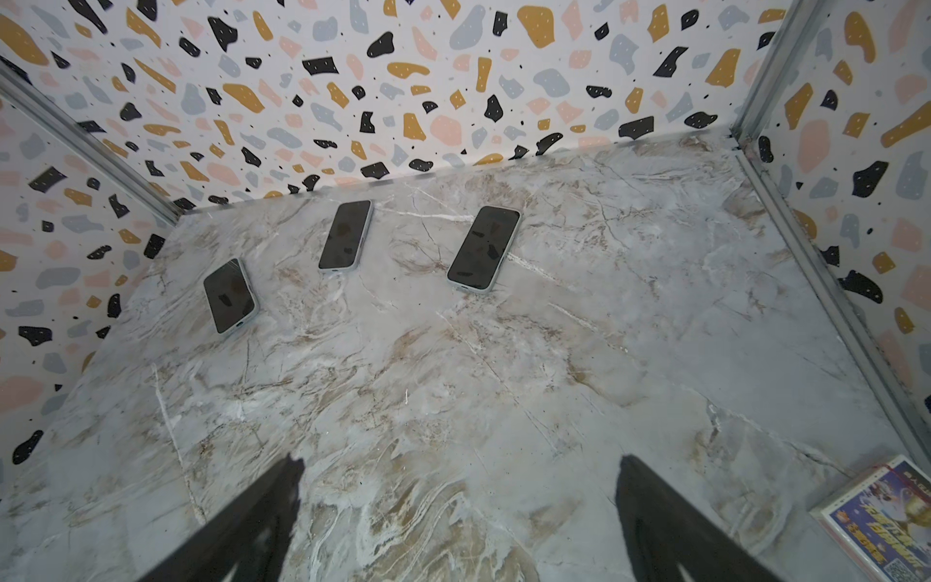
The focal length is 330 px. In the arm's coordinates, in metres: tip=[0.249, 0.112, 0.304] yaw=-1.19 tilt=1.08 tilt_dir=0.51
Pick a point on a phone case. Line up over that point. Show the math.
Phone case: at (457, 283)
Where the gripper would land: (524, 509)
Error right in the picture ≈ -0.065 m
Error up in the picture ≈ 0.264 m
Picture right, in the arm's axes = (cos(yaw), sin(yaw)) = (cos(-1.19), sin(-1.19)) = (0.372, -0.928)
Picture up, in the arm's axes = (-sin(yaw), cos(yaw)) = (0.928, 0.372)
Move = error right × picture right + error up × picture up = -0.065 × (0.372, -0.928) + 0.264 × (0.928, 0.372) = (0.221, 0.159) m
Target = tip + move = (0.249, 0.112) + (0.221, 0.159) = (0.470, 0.271) m
Length of the move = √(0.221² + 0.159²) = 0.272 m
Lined up to begin with (within 0.02 m)? 0.272 ≥ 0.02, so no
